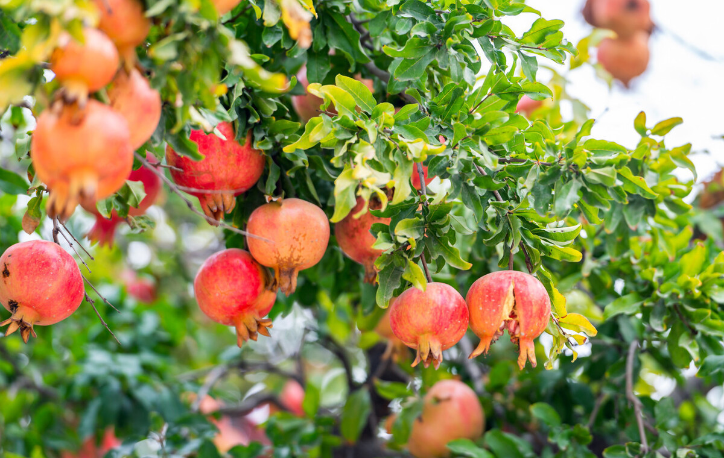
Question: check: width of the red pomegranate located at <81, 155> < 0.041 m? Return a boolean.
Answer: false

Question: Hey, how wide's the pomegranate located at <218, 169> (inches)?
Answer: ~3.4 in

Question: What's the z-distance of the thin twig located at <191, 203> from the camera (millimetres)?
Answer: ~786 mm

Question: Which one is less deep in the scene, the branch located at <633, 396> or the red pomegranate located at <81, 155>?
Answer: the red pomegranate

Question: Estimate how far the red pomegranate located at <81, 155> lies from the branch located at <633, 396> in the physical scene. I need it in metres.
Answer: ~0.779 m

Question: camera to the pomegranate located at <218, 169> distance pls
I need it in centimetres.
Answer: ~93.5 cm

